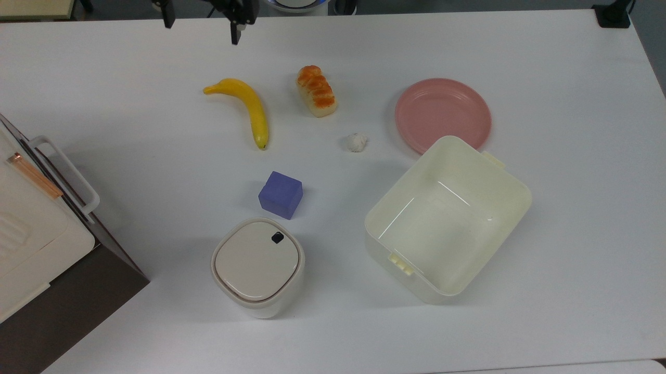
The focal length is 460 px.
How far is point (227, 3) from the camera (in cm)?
57.9
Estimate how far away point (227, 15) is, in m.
0.591
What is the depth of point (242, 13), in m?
0.595
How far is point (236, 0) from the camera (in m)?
0.594
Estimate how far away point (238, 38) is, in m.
0.630
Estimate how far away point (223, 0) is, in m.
0.586
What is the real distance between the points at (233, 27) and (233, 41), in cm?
2.5
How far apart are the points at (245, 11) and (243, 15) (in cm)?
1.5
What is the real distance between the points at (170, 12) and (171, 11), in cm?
0.3
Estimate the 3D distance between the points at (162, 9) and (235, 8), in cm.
9.8
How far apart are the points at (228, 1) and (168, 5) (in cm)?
8.9
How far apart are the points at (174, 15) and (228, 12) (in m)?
0.100
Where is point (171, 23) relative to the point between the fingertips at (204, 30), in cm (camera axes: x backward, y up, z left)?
0.7, 0.7, 4.3
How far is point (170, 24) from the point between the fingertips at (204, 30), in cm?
4.4
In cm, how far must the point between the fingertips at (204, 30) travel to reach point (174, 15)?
4.4
